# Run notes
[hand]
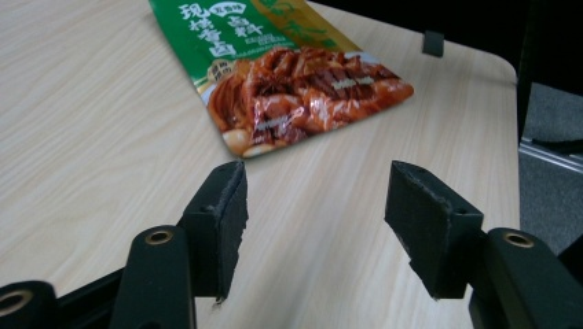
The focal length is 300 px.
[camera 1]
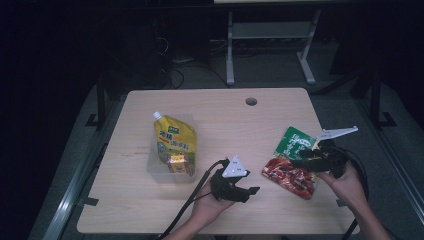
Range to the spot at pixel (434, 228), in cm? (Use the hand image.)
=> ~8 cm
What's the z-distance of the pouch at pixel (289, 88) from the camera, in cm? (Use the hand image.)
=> ~23 cm
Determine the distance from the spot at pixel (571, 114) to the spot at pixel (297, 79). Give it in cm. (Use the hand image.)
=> ~160 cm
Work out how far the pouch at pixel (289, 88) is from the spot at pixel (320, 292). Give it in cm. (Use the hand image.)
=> ~15 cm
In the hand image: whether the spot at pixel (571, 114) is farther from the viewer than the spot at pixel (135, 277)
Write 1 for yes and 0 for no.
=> 1
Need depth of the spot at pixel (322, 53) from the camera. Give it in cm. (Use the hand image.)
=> ~27 cm
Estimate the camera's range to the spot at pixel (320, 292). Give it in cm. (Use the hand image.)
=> ~15 cm
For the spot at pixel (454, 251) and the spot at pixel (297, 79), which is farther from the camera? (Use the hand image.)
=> The spot at pixel (297, 79)
